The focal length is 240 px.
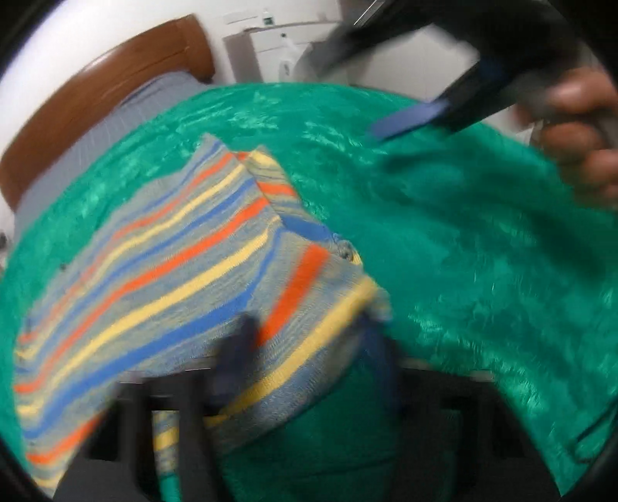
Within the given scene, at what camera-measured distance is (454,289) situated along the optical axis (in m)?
0.10

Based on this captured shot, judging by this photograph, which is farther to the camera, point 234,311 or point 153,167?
point 153,167

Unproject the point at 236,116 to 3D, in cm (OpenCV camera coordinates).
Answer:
(-9.9, -19.8, 29.0)

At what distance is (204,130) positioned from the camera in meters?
0.29

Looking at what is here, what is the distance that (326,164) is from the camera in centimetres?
17.2

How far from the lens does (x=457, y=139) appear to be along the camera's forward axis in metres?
0.18

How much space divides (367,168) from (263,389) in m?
0.15

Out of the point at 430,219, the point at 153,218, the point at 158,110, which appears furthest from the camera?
the point at 158,110

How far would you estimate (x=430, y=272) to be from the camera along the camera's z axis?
4.14 inches

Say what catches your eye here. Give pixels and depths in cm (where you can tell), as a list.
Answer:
- brown headboard (101,89)
- striped garment (162,247): 13.5 cm
- green blanket (464,251): 10.7 cm

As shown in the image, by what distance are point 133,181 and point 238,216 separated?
0.742 feet

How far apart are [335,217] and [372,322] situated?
0.216 ft

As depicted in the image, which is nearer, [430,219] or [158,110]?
[430,219]

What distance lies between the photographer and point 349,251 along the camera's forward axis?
0.380ft

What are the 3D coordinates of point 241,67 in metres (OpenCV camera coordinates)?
(-0.453, -1.311, 1.243)

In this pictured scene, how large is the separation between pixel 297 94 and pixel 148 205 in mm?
259

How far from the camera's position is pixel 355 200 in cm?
14.4

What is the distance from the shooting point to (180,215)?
153 millimetres
